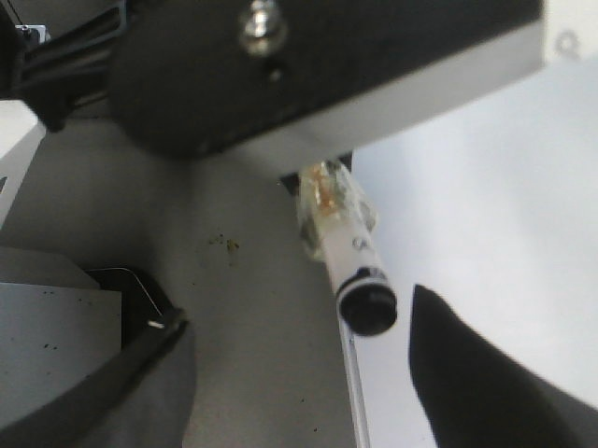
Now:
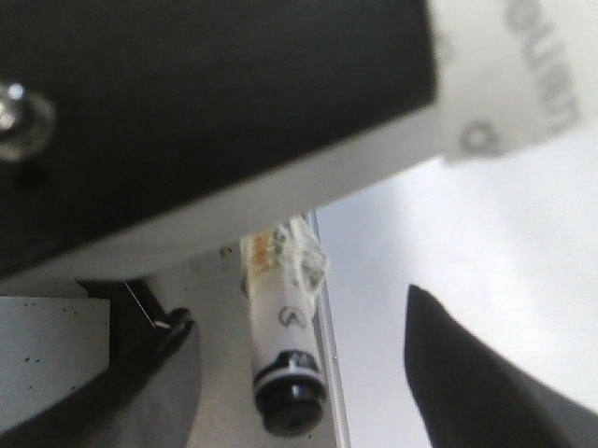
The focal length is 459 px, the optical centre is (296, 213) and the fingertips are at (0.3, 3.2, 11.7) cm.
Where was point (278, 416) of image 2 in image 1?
[361, 315]
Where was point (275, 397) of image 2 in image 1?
[357, 300]
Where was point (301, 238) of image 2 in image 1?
[356, 191]
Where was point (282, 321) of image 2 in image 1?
[356, 247]
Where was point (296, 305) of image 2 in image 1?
[364, 237]
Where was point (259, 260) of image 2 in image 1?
[326, 205]
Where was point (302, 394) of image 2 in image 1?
[378, 298]
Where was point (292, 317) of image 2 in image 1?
[363, 245]
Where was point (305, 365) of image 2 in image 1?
[379, 277]
